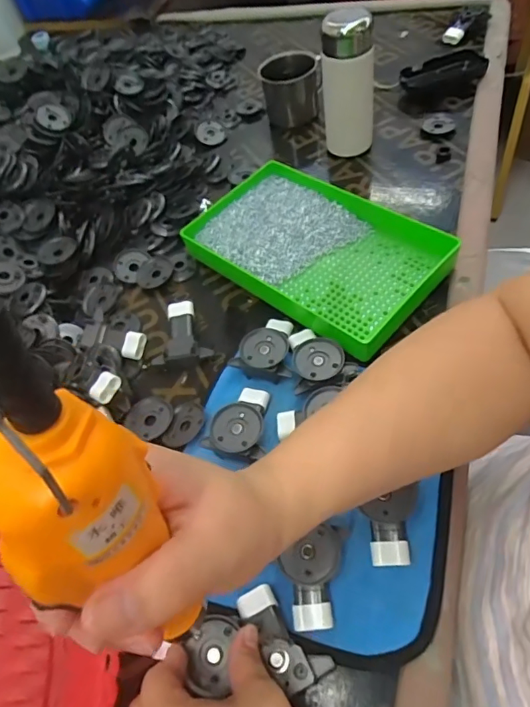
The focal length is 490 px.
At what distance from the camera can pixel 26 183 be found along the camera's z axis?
1.781 ft

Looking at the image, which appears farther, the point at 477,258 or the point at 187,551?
the point at 477,258

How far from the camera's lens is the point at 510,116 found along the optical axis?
1440 millimetres

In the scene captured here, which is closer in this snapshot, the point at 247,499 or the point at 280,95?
the point at 247,499

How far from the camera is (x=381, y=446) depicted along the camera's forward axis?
9.78 inches

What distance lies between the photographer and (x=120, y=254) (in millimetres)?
549

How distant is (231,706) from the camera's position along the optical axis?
237 mm

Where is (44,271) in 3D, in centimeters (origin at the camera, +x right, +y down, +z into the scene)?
(-23.9, -8.9, 52.9)

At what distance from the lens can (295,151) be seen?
0.642 metres

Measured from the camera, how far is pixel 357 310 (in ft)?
1.486

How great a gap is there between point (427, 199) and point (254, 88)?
1.158ft

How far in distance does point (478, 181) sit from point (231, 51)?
495 mm

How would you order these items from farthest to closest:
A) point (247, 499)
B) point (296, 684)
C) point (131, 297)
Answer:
point (131, 297)
point (296, 684)
point (247, 499)

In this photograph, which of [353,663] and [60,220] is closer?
[353,663]

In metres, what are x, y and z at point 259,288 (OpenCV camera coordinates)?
(-0.005, -0.062, 0.465)

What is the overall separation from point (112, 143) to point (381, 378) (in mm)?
531

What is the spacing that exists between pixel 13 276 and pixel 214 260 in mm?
210

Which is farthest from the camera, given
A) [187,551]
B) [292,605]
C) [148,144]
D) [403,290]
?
[148,144]

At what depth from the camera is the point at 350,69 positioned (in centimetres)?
52.4

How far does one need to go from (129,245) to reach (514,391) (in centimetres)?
43.5

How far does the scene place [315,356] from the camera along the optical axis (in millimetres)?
411

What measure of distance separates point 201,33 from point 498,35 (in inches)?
19.51

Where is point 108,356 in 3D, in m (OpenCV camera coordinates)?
(-0.148, 0.003, 0.461)
